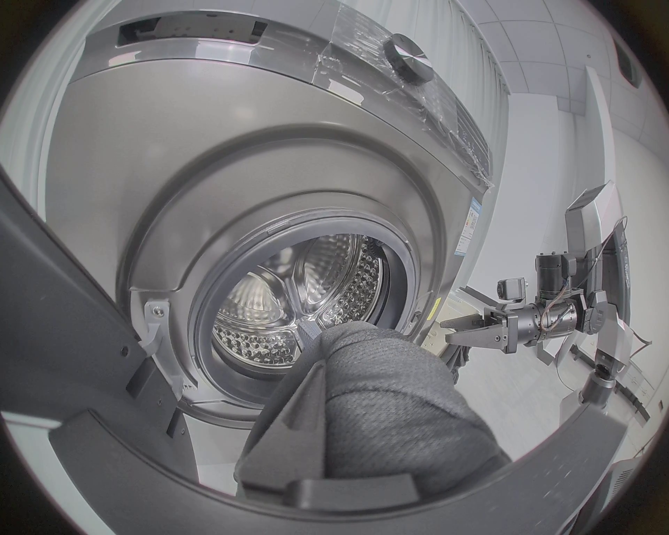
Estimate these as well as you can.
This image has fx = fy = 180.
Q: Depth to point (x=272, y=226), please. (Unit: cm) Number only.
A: 14.5
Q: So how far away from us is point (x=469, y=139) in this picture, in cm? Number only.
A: 20.6
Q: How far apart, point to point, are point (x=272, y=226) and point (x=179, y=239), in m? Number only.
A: 0.077
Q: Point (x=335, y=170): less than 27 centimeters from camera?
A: yep
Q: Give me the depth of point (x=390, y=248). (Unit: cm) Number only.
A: 23.0
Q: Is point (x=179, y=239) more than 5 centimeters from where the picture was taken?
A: yep
